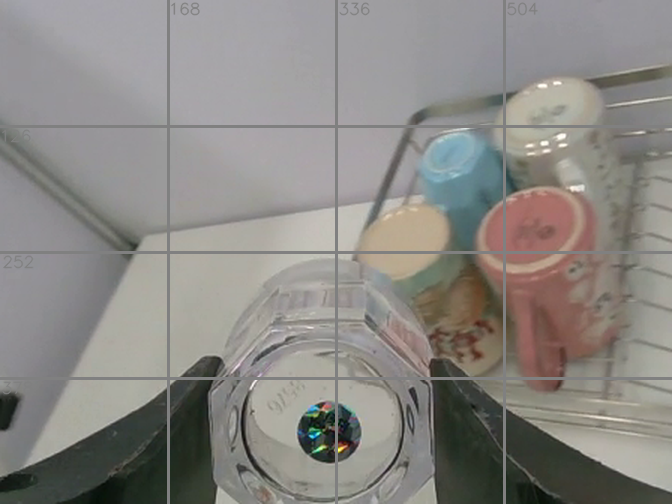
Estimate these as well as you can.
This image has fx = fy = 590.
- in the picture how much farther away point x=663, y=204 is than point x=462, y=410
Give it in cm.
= 42.9
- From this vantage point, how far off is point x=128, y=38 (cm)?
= 64.7
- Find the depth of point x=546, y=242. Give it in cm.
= 40.6
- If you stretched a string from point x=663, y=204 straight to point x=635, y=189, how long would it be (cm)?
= 3.3
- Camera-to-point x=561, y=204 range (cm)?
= 41.5
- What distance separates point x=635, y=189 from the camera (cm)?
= 56.3
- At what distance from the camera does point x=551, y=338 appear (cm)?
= 43.6
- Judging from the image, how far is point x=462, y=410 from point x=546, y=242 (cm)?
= 32.4
